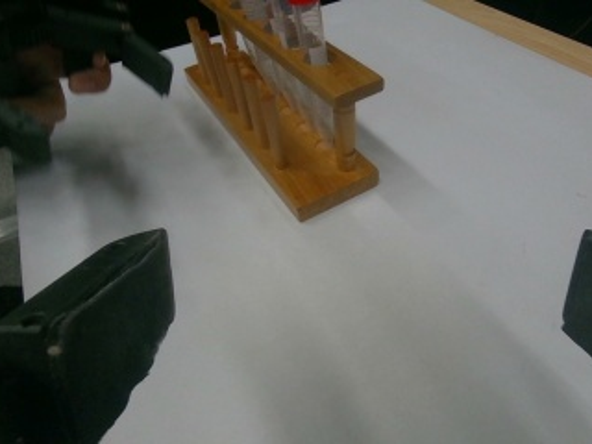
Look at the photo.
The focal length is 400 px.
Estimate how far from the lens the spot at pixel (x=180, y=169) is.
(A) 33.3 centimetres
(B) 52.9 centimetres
(A) 33.3 centimetres
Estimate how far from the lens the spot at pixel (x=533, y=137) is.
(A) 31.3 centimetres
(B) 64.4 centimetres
(A) 31.3 centimetres
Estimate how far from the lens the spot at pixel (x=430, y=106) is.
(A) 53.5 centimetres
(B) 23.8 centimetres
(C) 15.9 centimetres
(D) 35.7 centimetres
(D) 35.7 centimetres
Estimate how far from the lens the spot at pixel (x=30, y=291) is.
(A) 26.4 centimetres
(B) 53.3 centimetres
(A) 26.4 centimetres
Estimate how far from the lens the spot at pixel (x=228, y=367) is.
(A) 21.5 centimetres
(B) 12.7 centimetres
(A) 21.5 centimetres
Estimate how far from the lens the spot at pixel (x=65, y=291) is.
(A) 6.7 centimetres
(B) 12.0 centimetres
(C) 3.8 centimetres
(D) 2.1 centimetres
(A) 6.7 centimetres
